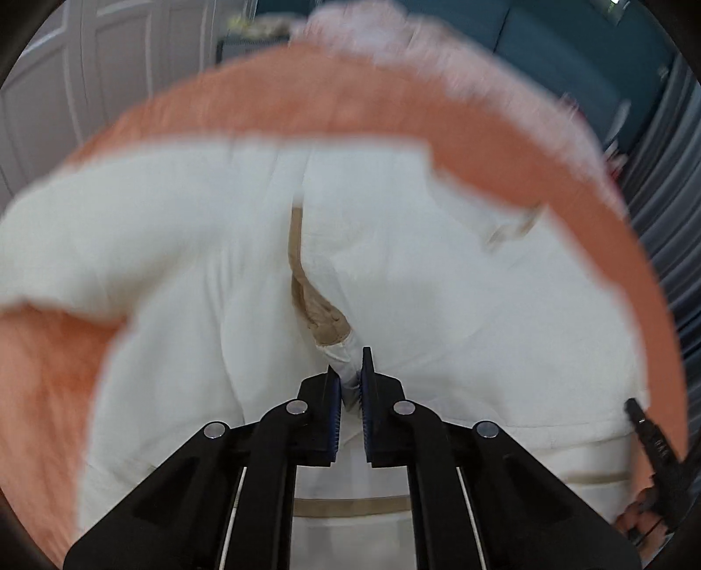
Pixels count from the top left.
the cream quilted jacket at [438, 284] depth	7 inches.
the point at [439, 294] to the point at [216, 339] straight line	6 inches.
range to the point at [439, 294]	7 inches.
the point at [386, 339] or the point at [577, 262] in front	The point at [386, 339].
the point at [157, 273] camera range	5 inches.
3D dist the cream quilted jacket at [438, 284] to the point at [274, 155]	7 inches.
